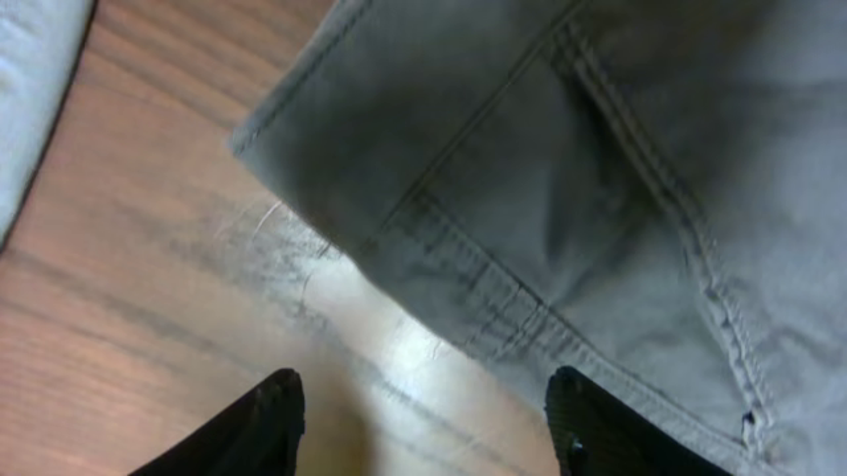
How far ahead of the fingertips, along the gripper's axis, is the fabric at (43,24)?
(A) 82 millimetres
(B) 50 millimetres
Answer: (B) 50 millimetres
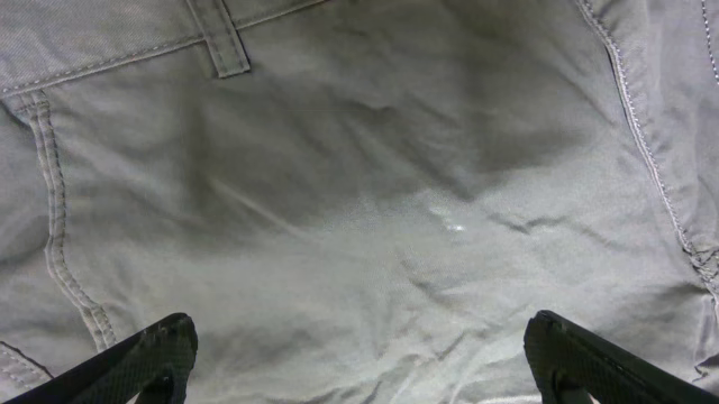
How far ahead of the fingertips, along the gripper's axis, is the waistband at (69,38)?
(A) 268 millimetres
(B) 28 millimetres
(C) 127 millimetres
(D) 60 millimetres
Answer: (D) 60 millimetres
